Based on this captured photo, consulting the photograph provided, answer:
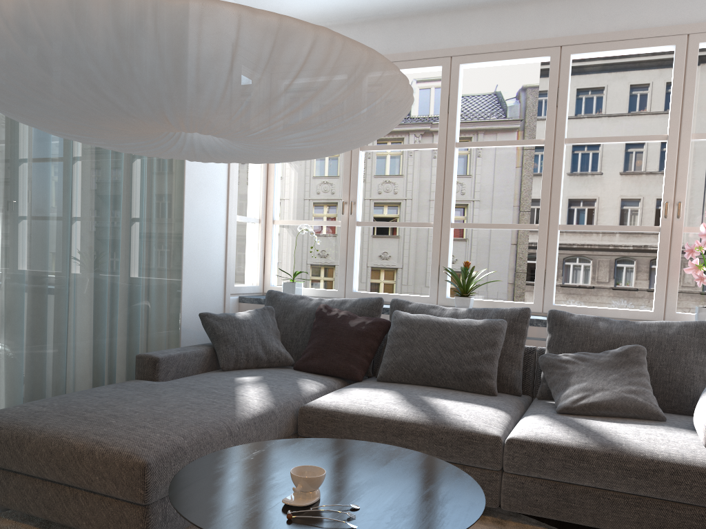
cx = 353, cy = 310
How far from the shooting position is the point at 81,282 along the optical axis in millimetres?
3105

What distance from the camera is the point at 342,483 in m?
1.67

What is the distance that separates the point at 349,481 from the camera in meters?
1.69

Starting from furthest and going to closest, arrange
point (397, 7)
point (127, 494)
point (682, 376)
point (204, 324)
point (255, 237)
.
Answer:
point (255, 237)
point (397, 7)
point (204, 324)
point (682, 376)
point (127, 494)

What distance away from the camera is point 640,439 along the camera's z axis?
2439mm

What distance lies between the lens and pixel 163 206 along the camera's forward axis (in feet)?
11.8

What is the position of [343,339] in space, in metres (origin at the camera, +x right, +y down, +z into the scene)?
(-0.05, 0.17, 3.51)

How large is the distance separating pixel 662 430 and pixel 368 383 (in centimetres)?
143

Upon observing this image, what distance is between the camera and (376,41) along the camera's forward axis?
423 centimetres

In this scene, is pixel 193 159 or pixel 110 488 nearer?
pixel 110 488

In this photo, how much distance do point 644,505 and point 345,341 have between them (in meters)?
1.75

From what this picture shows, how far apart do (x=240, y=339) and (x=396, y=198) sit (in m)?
60.5

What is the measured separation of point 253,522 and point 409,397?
1664 millimetres

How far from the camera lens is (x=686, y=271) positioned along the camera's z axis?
11.3ft

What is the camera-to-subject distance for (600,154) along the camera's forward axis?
54080mm

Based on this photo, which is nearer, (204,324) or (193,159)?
(193,159)

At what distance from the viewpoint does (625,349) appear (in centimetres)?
298

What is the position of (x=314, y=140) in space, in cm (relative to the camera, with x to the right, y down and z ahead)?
(-12, -54, 194)

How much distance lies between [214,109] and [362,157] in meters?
39.1

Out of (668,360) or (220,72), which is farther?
(668,360)

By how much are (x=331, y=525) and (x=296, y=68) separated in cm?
110

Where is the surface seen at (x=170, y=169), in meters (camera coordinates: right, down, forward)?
(-1.09, -0.84, 3.65)

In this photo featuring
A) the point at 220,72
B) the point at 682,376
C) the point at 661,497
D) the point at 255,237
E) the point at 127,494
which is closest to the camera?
the point at 220,72
